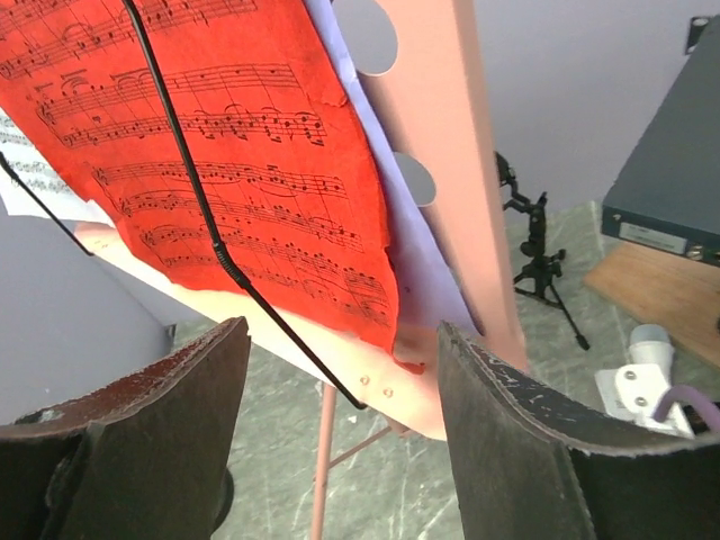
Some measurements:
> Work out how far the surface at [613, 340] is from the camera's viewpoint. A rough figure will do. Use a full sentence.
The surface at [613, 340] appears at a camera distance of 26 inches.
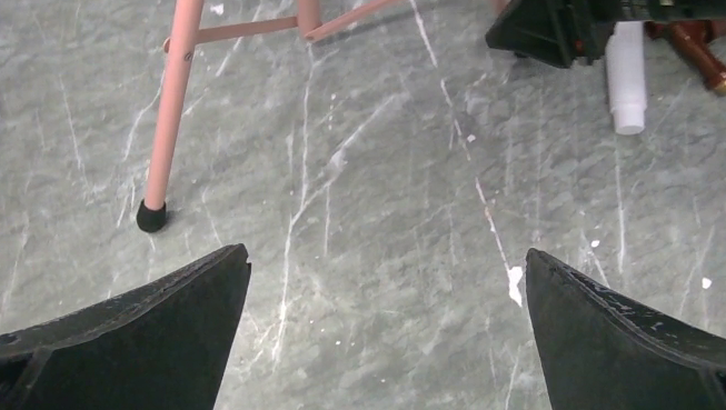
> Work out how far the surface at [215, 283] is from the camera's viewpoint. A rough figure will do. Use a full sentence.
The surface at [215, 283] appears at a camera distance of 5 inches.
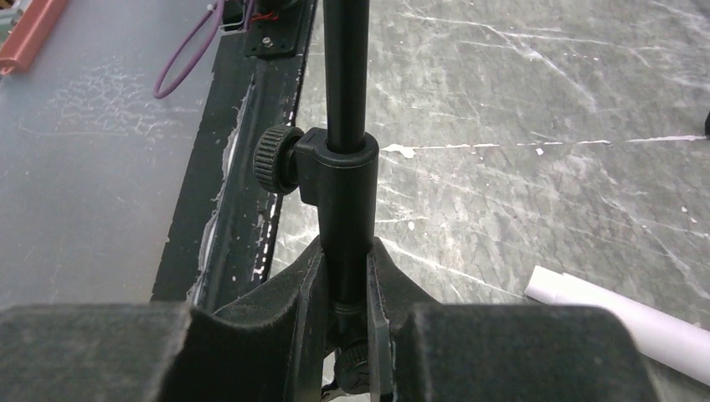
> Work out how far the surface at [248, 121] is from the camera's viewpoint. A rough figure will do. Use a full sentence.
The surface at [248, 121] appears at a camera distance of 17 inches.
